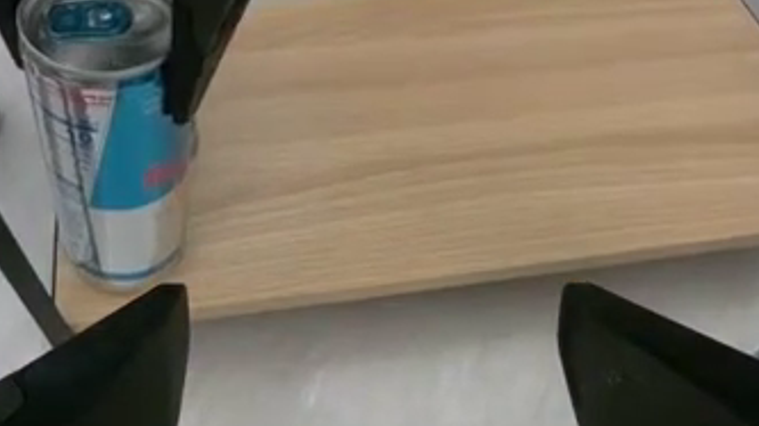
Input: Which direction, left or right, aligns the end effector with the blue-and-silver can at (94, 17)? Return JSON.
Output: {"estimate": "left"}
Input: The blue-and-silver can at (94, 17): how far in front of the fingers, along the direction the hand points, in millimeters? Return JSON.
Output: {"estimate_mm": 134}
